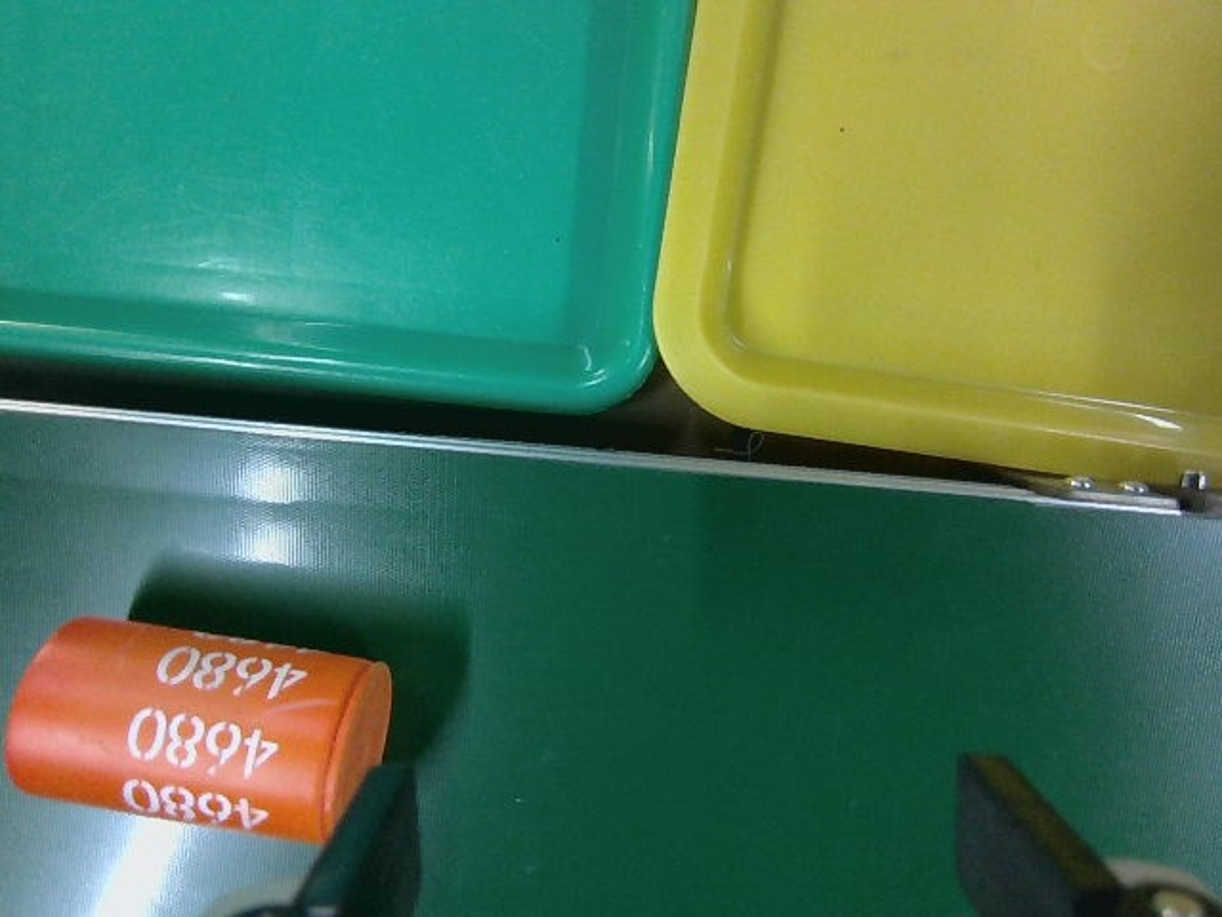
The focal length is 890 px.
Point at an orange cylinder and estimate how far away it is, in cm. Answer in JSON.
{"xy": [155, 721], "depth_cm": 20.8}
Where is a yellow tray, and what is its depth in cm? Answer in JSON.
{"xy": [944, 243], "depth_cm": 29.2}
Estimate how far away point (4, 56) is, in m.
0.289
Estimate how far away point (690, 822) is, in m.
0.245
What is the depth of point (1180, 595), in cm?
23.5
